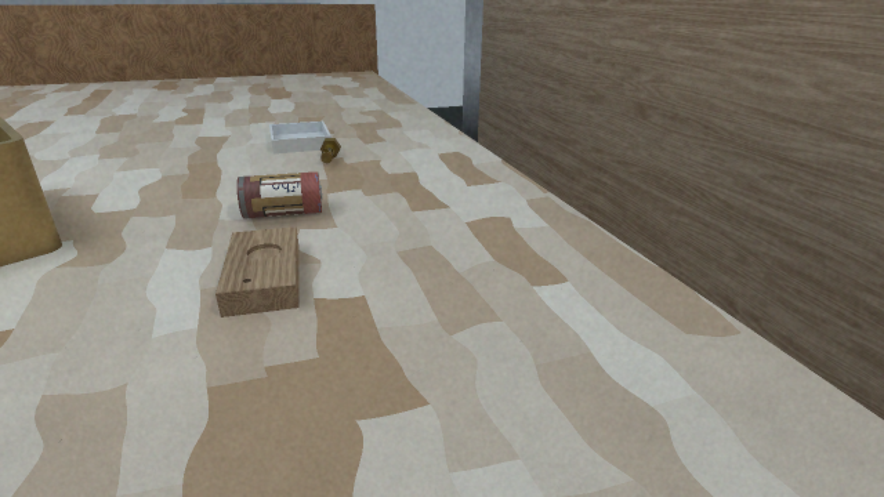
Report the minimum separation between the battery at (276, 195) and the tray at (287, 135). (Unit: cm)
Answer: 15.6
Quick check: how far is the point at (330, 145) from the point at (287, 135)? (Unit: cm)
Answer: 10.8
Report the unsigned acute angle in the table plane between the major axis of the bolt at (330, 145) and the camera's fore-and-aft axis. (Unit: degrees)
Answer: 4
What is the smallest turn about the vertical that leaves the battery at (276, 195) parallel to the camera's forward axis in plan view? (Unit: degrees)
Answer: 77
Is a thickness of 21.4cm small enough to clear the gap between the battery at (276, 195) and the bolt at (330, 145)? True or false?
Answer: false
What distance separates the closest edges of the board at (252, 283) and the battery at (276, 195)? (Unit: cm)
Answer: 4.6
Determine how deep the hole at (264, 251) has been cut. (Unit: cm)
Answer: 0.3
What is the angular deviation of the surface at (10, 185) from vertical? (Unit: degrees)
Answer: 0
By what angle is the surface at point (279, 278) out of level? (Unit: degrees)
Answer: 1
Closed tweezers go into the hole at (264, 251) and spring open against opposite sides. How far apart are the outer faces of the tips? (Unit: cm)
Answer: 2.1
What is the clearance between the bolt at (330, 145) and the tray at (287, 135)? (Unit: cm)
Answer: 1.9
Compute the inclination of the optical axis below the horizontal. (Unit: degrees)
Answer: 27
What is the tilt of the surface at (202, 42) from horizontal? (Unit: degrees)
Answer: 90
